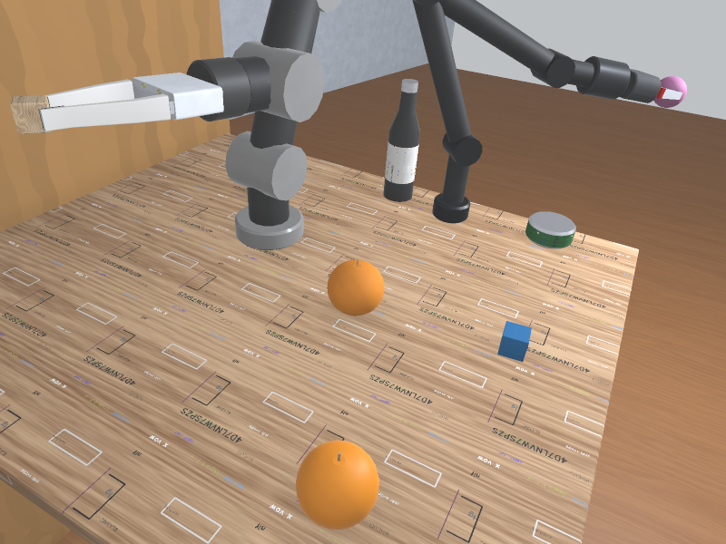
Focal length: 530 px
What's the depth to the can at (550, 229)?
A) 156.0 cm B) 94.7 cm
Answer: B
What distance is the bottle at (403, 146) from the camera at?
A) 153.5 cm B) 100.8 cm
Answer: B
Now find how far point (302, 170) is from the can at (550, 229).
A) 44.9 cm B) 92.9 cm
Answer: A
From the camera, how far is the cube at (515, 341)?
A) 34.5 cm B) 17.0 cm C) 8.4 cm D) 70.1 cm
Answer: D
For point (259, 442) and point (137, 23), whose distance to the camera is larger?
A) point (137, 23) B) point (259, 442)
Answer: A
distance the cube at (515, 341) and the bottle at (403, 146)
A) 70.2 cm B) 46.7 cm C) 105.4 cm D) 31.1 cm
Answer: B
